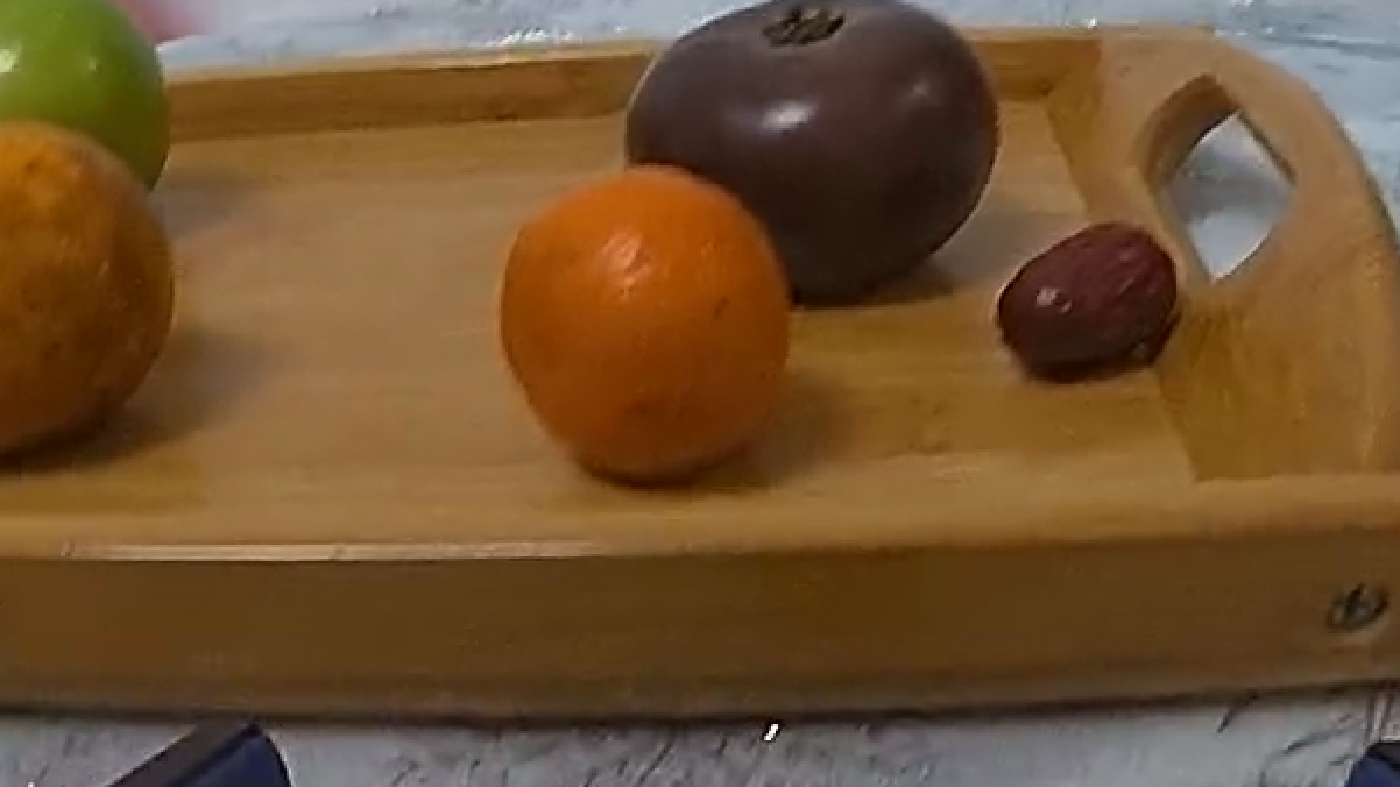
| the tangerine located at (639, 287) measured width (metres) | 0.04 |
